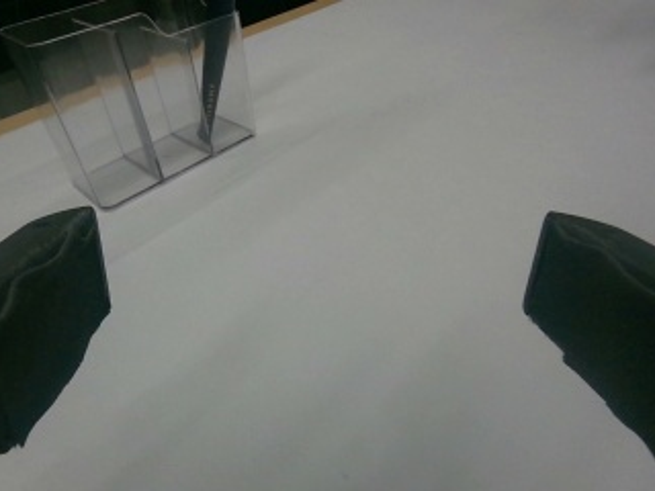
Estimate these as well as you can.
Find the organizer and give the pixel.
x=127, y=97

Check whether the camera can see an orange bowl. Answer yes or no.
No

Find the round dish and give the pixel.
Round dish not found

